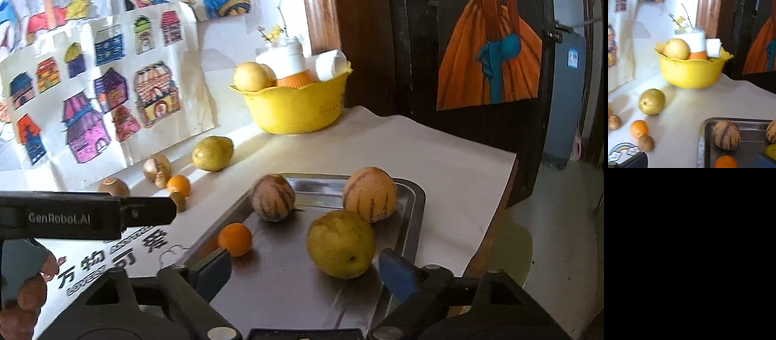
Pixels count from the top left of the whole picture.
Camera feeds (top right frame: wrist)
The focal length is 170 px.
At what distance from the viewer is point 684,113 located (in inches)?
13.92

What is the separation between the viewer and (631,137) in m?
0.27

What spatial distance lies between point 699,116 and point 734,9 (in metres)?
0.52

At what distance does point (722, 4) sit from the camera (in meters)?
0.51

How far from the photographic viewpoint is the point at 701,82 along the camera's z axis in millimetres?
430

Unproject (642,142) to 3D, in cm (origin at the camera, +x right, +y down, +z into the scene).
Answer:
(-7.7, 8.8, 24.1)

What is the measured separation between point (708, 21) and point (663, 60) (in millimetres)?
213

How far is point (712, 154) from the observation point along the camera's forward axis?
0.829 feet

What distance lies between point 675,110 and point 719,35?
0.34 metres

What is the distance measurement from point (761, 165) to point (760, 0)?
2.691 feet

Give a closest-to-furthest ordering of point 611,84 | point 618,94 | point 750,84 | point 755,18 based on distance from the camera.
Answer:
point 611,84
point 618,94
point 750,84
point 755,18

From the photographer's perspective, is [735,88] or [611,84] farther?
[735,88]

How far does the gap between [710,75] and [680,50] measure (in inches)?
4.15

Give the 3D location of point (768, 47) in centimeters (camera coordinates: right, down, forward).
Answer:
(44.4, -23.1, 90.2)

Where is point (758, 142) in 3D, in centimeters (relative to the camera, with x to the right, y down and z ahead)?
(12.3, 10.5, 28.0)

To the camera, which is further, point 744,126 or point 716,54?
point 716,54

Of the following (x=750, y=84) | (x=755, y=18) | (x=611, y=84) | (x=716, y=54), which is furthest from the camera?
(x=755, y=18)

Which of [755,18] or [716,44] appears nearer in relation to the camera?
[716,44]

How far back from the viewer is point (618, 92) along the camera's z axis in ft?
1.27

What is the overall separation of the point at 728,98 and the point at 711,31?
0.23m

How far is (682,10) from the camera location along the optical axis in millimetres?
496

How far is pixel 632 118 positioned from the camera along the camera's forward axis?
0.32 meters

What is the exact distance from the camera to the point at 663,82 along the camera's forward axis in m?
0.48
